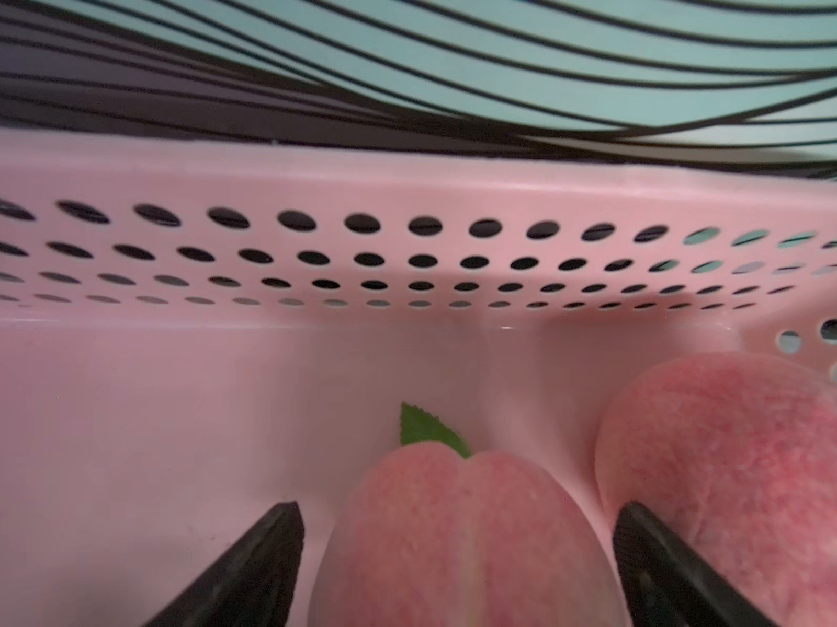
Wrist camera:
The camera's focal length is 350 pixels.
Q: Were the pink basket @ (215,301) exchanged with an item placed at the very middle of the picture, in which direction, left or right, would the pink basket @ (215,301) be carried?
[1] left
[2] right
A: 2
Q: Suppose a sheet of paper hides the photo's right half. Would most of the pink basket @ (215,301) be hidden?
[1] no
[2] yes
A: 1
